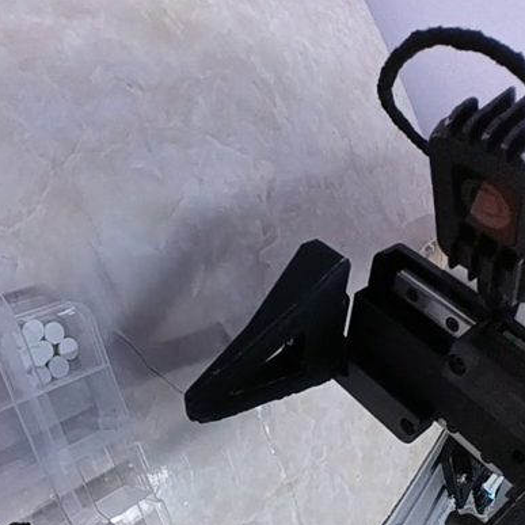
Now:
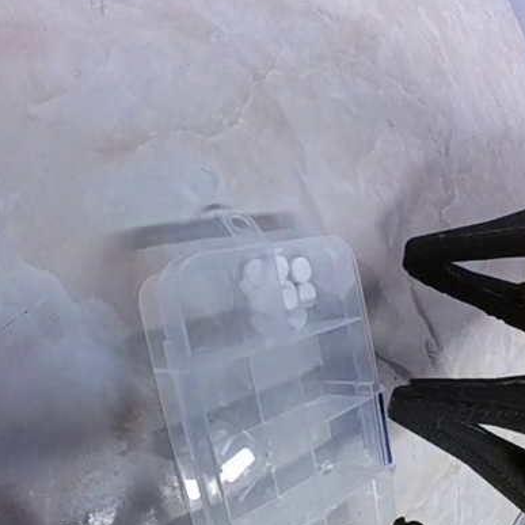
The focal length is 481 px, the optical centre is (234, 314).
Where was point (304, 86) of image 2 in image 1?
[105, 163]
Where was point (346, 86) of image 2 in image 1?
[151, 153]
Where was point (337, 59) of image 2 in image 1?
[143, 129]
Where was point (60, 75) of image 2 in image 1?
out of view
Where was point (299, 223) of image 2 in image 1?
[94, 289]
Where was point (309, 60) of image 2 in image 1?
[113, 136]
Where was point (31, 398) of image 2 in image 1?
out of view
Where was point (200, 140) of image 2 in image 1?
[1, 231]
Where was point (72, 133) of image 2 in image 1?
out of view
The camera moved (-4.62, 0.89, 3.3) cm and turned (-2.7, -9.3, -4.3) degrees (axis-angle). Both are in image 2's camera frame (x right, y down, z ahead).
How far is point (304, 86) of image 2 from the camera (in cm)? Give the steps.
Same point in image 1: (105, 163)
Lens distortion: too large to triangulate
Depth ≈ 17.0 cm
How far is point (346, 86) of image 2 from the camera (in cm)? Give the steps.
Same point in image 1: (151, 153)
Lens distortion: too large to triangulate
Depth ≈ 18.7 cm
